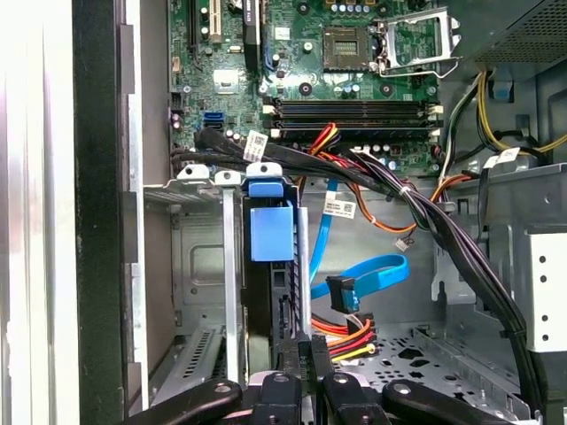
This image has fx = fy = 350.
**Is the gap between the camera and the point seen at (270, 232) smaller than 9 cm?**
No

**If you stretched a string from the surface at (244, 120) straight to the point seen at (270, 232), how long would it be? (Unit: cm)**
Approximately 17.1 cm

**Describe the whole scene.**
An open metal computer case is seen from above, with a green circuit board at the top and an open, empty-looking processor socket on it. Bundles of black and coloured cables run across the middle and down the right side, near a flat blue cable. A dark gripper reaches in from the bottom, below a part with a blue plastic piece.

**Please tell me the depth of the surface at (50, 85) as seen from the camera. (Unit: cm)**
Approximately 31.7 cm

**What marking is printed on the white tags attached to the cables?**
Small black printed codes

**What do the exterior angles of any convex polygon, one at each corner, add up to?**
They always add up to 360 degrees.

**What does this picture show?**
It shows the inside of an open desktop computer case, with a gripper reaching in from the bottom edge.

